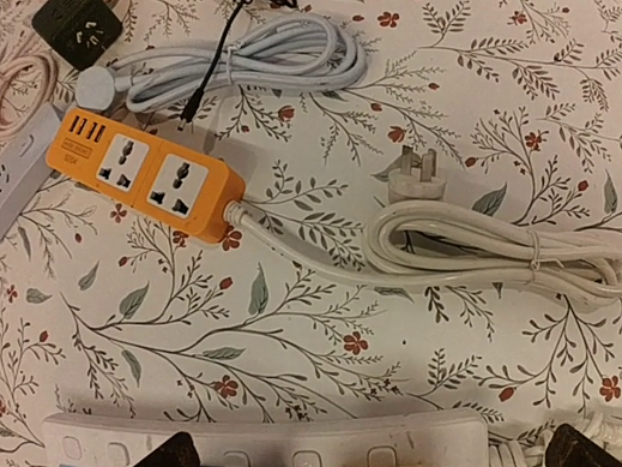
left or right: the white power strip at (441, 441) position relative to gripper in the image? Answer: Right
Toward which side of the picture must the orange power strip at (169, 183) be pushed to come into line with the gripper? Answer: Right
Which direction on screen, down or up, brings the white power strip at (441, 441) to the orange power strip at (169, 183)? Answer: Up
